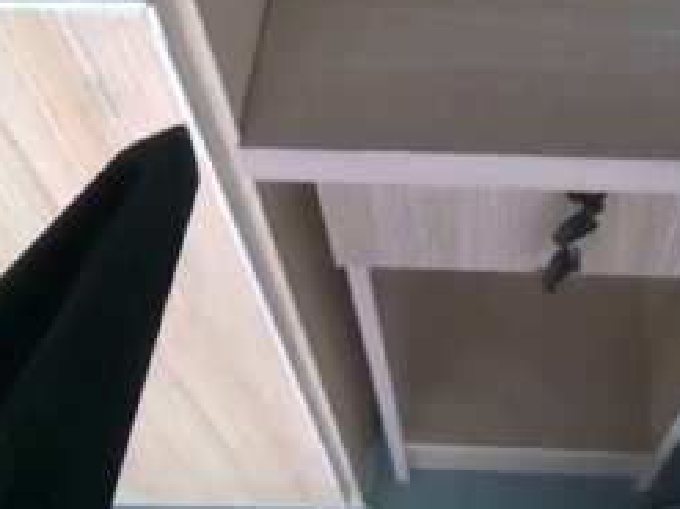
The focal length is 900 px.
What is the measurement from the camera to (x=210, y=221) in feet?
1.568

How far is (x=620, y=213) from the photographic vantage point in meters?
0.466

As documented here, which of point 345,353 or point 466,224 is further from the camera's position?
point 345,353

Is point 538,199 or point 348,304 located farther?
point 348,304

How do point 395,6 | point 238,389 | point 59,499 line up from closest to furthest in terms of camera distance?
point 59,499 < point 395,6 < point 238,389

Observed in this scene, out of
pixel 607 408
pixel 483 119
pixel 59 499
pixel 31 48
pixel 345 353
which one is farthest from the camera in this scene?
pixel 607 408

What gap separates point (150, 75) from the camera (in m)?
0.374

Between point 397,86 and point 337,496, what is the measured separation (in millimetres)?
610

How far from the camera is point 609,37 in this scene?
1.482 feet

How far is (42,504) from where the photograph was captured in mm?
93

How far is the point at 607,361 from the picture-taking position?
0.980m

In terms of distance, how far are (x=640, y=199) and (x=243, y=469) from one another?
550mm

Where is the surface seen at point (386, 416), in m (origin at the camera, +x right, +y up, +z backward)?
(0.046, -0.152, -0.863)

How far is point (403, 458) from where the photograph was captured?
974mm

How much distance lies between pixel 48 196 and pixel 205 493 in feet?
1.948

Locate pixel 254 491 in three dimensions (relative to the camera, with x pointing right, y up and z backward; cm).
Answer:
(-8.3, -24.1, -96.6)

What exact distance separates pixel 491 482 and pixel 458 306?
20.3 cm

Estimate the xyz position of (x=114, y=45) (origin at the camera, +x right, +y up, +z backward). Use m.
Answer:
(-0.086, 0.081, -0.360)

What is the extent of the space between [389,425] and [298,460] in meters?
0.093

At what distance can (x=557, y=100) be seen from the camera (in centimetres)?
43.4

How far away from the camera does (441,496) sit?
103.5 cm

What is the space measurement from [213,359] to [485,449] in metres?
0.419

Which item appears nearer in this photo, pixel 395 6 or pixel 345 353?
pixel 395 6
